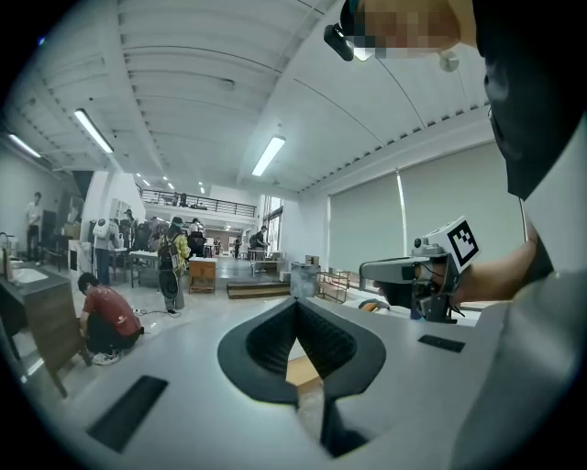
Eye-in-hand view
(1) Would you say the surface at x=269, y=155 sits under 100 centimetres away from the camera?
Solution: no
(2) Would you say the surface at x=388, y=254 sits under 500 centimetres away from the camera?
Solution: yes
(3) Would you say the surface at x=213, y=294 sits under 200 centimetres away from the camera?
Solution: no
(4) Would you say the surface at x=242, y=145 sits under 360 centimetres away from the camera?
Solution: yes
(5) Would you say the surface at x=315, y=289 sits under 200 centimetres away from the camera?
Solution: no
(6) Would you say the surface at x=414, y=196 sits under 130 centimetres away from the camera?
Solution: no
